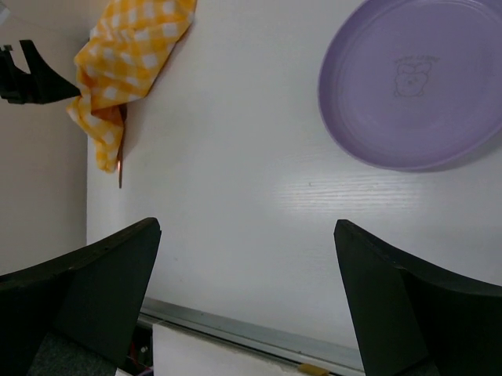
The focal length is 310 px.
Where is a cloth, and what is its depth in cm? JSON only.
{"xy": [134, 55], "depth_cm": 58.1}
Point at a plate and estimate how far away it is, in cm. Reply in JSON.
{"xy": [416, 86], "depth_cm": 32.0}
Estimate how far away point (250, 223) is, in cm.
45.3
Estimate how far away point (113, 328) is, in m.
0.104
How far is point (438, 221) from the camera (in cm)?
30.2
